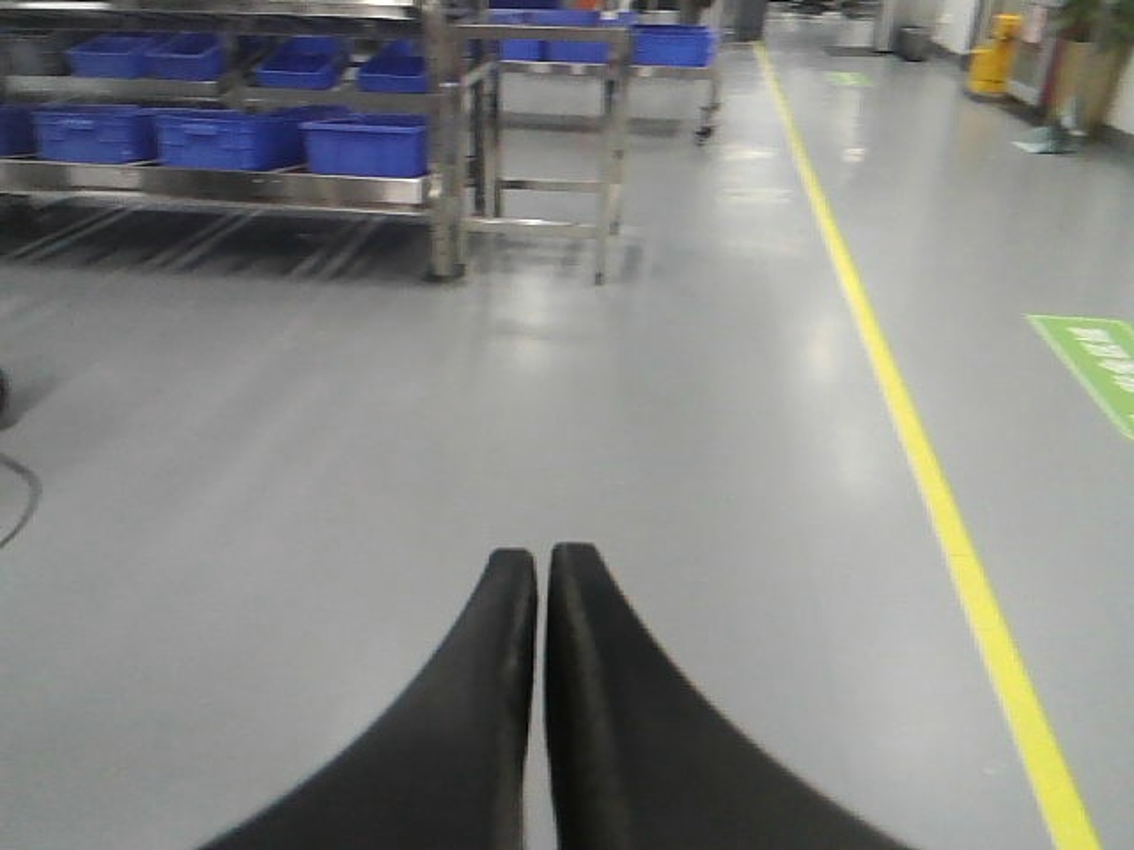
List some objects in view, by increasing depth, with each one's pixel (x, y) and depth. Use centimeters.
1. yellow object: [1056, 795]; 116.8 cm
2. blue plastic bin: [364, 146]; 261.9 cm
3. blue plastic bin: [195, 139]; 266.8 cm
4. blue plastic bin: [100, 133]; 273.4 cm

